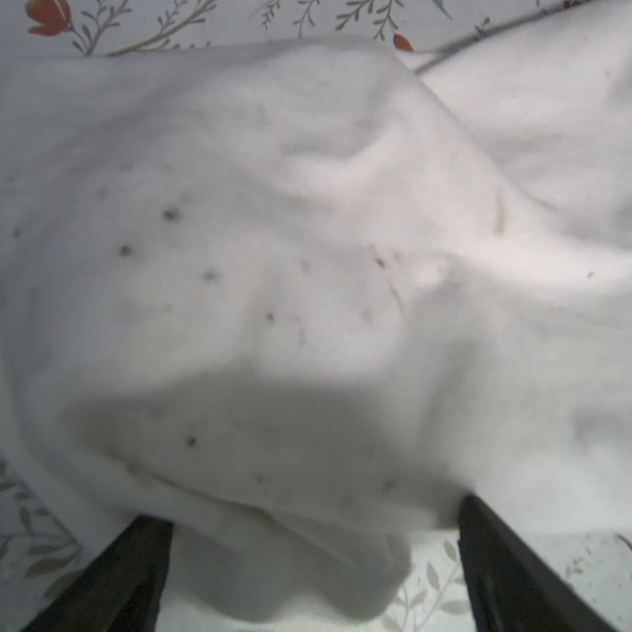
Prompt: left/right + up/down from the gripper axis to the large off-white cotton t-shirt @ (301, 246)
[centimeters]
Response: Shift 0.2 centimeters to the left and 6.4 centimeters up.

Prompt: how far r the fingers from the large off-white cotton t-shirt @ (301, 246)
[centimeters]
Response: Looks like 6.7 centimeters.

